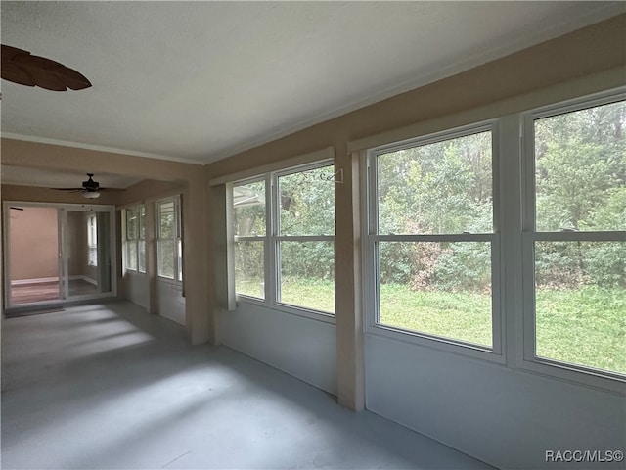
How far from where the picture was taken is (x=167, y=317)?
581 centimetres

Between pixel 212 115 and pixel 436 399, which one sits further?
pixel 212 115

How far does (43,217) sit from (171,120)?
9606 mm

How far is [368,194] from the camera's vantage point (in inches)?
104

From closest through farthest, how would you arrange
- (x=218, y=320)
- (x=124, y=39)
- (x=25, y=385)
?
(x=124, y=39) < (x=25, y=385) < (x=218, y=320)

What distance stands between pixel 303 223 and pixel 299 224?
60 mm

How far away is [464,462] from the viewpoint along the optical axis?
2.01m

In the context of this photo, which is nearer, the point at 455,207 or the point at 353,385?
the point at 455,207

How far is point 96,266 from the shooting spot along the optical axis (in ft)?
26.4

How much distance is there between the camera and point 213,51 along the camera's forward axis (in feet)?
5.96

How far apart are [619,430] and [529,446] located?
443 millimetres

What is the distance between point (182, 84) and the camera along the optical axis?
87.7 inches

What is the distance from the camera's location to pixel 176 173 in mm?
4367

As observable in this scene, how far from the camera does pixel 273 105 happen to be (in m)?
2.65

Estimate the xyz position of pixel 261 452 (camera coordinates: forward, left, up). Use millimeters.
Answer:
(2131, 338, -1432)

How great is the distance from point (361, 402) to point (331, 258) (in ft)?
4.05

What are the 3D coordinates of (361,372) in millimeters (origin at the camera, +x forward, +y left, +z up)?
(2635, -394, -1118)

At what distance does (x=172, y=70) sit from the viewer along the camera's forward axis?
203 cm

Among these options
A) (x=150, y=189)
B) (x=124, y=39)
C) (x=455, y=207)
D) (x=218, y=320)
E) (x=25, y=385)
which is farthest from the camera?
(x=150, y=189)

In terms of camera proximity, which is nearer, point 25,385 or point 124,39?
point 124,39

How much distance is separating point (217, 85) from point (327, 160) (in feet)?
3.58

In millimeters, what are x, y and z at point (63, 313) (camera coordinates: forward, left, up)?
(6309, 4869, -1534)

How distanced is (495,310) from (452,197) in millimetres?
769
